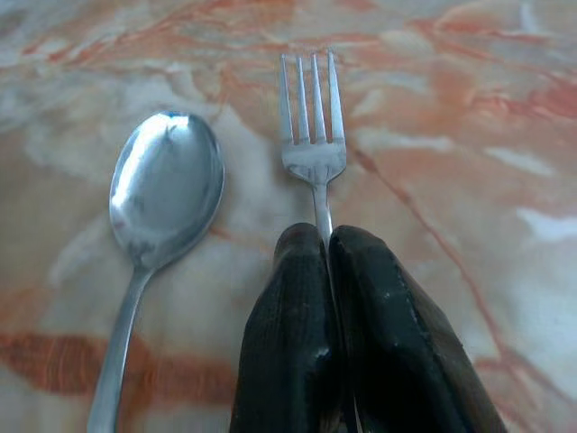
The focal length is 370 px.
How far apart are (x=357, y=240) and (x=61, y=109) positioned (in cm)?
16.5

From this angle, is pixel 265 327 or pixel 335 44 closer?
pixel 265 327

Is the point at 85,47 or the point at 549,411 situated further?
the point at 85,47

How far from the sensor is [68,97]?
18.3 cm

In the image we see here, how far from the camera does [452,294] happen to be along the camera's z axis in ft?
0.330

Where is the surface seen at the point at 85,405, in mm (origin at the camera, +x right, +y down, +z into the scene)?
(-53, 50, 93)

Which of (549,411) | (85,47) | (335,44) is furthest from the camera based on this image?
(85,47)

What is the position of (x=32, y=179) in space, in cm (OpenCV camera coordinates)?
(-10.3, -1.3, 14.4)

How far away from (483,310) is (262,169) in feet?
0.267

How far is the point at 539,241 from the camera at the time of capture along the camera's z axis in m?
0.108

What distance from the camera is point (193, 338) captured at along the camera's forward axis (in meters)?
0.099

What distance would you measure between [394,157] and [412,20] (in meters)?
0.102

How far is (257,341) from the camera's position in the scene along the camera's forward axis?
0.202 feet

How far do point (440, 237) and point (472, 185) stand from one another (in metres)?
0.025

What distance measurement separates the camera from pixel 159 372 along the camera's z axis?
95 millimetres

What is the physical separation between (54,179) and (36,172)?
0.011 meters

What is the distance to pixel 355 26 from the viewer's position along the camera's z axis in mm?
192

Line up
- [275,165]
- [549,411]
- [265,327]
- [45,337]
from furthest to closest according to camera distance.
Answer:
[275,165] > [45,337] > [549,411] > [265,327]

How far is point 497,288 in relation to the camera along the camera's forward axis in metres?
0.101

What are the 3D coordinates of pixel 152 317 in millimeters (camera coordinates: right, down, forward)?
(-39, 30, 104)

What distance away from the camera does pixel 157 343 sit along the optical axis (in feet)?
0.326

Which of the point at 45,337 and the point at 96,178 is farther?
the point at 96,178
